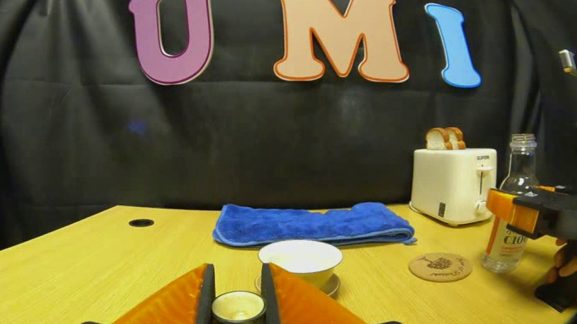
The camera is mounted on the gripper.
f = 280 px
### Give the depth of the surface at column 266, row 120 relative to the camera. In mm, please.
About 603 millimeters

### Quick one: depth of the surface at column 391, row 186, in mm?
About 651 millimeters

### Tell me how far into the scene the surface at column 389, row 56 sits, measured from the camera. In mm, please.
About 585 millimeters

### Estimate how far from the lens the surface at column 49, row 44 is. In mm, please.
About 433 millimeters

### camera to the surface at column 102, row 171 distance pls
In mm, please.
About 576 millimeters

